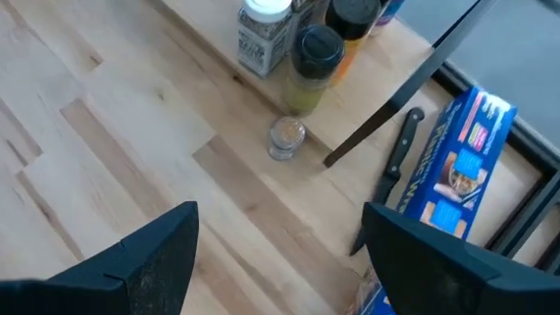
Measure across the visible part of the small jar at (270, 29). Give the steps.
True size ≈ 5.0 cm
Edge pixels: (239, 28), (288, 30)
Apparent size = √((288 - 239)² + (30 - 28)²) = 49 px
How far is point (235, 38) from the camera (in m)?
0.391
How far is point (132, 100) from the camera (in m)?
0.412
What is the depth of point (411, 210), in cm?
34.7
